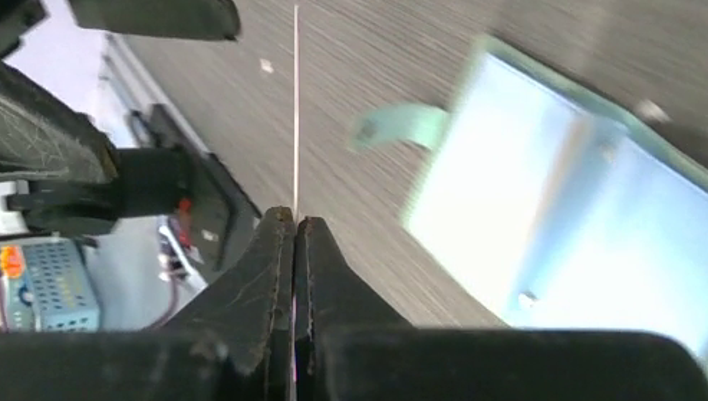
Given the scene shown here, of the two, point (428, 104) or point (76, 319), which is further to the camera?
point (76, 319)

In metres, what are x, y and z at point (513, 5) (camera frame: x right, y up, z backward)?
(0.067, 0.083, -0.263)

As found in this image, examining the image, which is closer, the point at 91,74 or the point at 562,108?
the point at 562,108

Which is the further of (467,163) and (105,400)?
(467,163)

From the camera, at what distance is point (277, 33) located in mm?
421

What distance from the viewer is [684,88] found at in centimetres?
21.2

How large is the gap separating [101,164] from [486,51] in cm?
17.8

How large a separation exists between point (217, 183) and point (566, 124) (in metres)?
0.33

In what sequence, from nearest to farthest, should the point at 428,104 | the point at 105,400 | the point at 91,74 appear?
the point at 105,400
the point at 428,104
the point at 91,74

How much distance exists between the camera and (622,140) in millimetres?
221

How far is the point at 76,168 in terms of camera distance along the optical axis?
16.1 centimetres

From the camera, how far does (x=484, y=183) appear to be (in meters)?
0.27

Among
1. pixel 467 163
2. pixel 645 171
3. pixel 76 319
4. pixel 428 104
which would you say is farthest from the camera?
pixel 76 319

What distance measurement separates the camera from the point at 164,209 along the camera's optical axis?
53.5cm

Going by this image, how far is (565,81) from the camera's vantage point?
0.24 metres

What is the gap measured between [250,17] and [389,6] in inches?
6.36

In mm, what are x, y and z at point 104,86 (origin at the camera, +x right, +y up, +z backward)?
(-330, 149, -788)

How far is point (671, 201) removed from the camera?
0.20 meters

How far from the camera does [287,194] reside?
1.399ft

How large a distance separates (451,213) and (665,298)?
0.329 feet

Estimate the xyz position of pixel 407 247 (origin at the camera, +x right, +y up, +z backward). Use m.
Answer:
(0.027, -0.024, -0.331)

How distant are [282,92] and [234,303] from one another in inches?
13.71

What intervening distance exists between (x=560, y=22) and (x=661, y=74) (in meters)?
0.05
